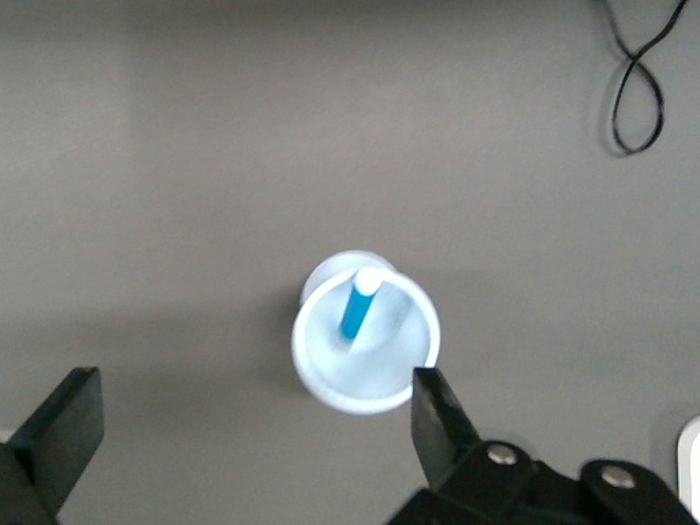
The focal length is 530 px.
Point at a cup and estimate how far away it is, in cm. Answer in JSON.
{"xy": [367, 352], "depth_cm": 40.9}
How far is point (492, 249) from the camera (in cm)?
42.0
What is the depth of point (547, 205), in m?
0.418
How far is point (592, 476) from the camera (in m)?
0.097
